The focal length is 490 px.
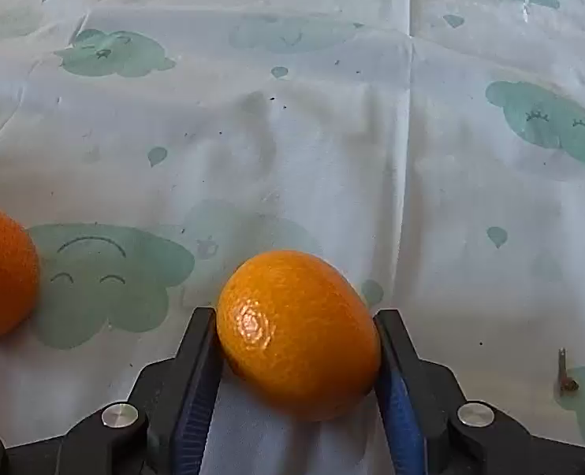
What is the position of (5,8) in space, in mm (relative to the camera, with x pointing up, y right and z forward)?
(144, -186, 247)

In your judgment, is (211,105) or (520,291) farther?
(211,105)

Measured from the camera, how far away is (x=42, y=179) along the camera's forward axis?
162 millimetres

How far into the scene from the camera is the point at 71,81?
0.19 m

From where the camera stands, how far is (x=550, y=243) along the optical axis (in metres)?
0.15

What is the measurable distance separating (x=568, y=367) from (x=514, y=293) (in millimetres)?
29

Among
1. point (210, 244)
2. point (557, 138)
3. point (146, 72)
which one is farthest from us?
point (146, 72)

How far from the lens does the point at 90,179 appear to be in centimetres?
16.1

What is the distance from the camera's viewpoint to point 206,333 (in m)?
0.11

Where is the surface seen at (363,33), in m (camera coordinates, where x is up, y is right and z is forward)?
(0.097, 0.034, 0.214)

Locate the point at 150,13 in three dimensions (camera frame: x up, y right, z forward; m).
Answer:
(0.116, -0.075, 0.227)

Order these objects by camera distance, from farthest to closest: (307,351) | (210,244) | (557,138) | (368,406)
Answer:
1. (557,138)
2. (210,244)
3. (368,406)
4. (307,351)

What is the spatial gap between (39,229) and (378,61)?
0.506 ft

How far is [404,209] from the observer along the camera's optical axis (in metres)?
0.15

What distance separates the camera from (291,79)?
0.19 metres

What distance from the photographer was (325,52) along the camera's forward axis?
8.04 inches

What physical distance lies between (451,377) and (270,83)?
14.1 cm

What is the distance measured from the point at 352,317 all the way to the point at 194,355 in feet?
0.11

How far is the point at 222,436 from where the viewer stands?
0.11m

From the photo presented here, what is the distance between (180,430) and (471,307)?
9.1 centimetres

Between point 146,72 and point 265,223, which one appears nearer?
point 265,223

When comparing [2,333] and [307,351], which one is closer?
[307,351]

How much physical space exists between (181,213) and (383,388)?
86mm
